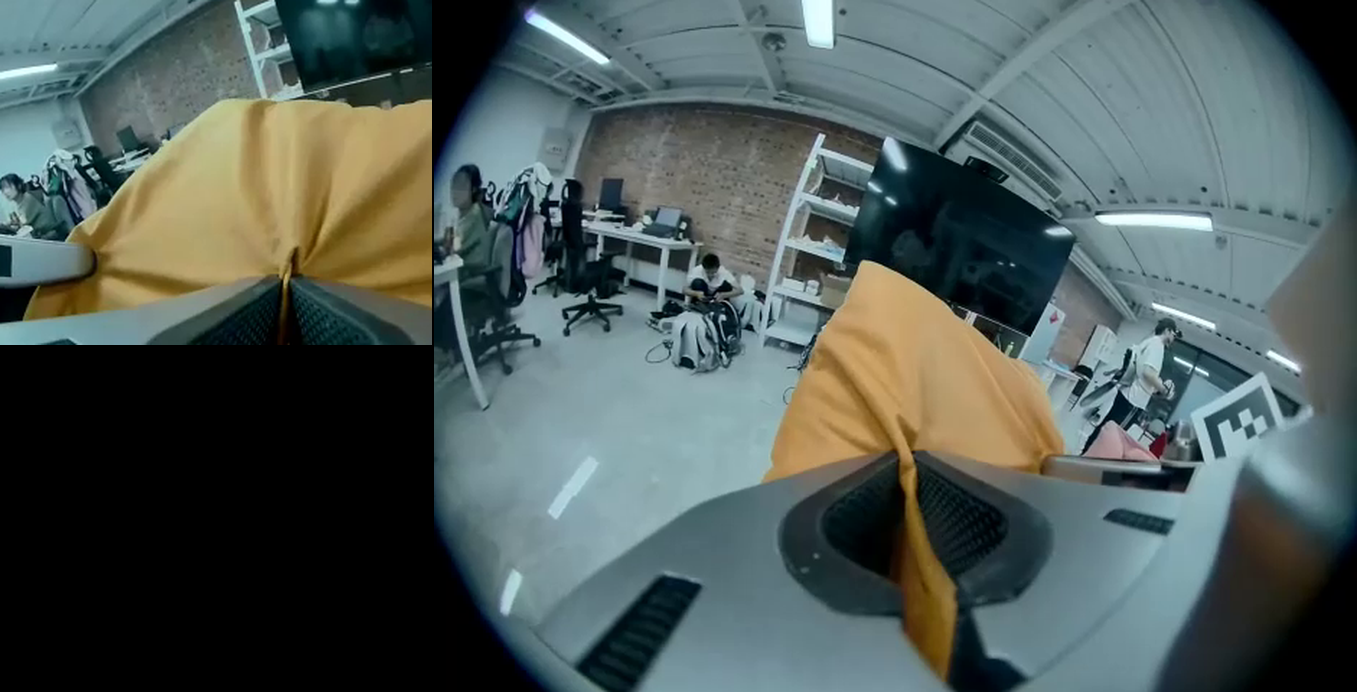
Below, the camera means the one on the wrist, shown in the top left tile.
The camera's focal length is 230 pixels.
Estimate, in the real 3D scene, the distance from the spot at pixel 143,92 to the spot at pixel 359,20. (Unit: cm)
345.7cm
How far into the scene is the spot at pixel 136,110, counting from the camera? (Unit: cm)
385.0cm
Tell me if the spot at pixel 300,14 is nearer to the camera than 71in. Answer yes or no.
Yes
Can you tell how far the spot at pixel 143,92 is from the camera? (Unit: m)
3.649m
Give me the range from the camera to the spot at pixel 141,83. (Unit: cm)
360.3cm
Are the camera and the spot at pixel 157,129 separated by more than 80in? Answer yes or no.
Yes
